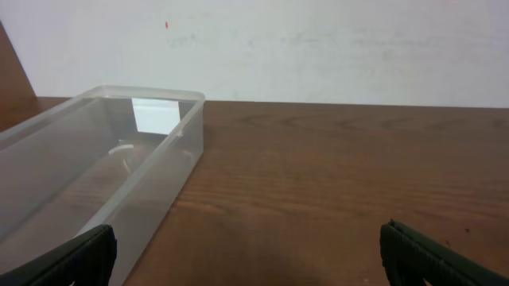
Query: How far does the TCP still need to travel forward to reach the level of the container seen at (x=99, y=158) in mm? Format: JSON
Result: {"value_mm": 283}
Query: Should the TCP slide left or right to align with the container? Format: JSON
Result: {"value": "left"}
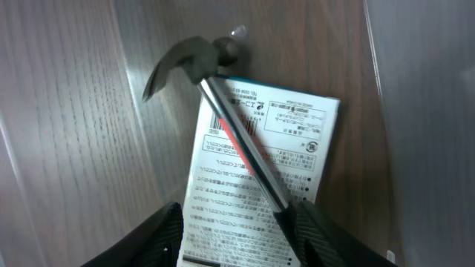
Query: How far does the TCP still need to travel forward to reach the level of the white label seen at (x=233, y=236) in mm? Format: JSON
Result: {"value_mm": 31}
